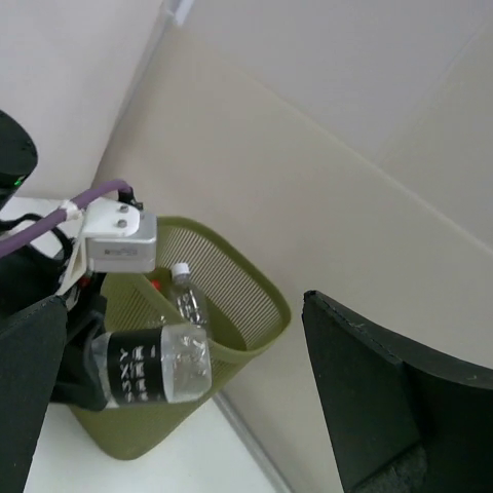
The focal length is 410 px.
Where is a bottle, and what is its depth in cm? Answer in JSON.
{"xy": [159, 365], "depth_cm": 30.8}
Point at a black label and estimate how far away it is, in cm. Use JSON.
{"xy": [134, 351], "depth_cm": 31.2}
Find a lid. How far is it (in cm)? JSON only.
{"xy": [180, 269], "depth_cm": 69.3}
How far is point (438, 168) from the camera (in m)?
0.59
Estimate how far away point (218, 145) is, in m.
0.88
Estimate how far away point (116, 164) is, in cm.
111.0
